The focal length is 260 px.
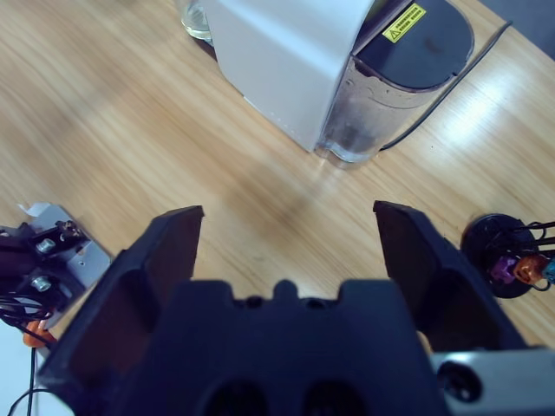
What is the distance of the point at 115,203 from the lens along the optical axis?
32.4 centimetres

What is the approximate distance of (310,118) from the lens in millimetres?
282

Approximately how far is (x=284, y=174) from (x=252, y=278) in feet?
0.463

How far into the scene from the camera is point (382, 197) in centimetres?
34.7

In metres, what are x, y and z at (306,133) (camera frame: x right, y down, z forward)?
(0.026, -0.106, 0.312)

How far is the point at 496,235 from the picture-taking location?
1.098 feet

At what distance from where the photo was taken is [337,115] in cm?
25.7

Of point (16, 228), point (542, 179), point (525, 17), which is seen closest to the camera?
point (16, 228)

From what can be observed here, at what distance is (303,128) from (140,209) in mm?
226

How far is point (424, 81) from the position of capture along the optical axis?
18.8 centimetres

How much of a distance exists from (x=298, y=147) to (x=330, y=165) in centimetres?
5.0

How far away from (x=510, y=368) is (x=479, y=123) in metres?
0.445

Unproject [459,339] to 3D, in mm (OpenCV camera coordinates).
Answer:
(52, 36, 76)

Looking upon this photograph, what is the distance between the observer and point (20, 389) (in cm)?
27.6

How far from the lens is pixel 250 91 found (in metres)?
0.333

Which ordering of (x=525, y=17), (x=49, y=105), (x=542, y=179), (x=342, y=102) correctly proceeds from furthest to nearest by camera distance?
(x=525, y=17) > (x=542, y=179) > (x=49, y=105) > (x=342, y=102)

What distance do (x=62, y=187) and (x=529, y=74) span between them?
2.323 ft

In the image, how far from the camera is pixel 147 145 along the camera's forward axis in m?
0.340

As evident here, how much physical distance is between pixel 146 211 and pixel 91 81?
20.8cm

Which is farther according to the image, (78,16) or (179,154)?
(78,16)

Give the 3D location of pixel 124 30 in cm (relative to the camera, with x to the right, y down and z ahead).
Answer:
(-23.5, -27.9, 37.1)

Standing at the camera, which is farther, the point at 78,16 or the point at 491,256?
the point at 78,16

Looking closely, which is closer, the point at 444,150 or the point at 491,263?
the point at 491,263
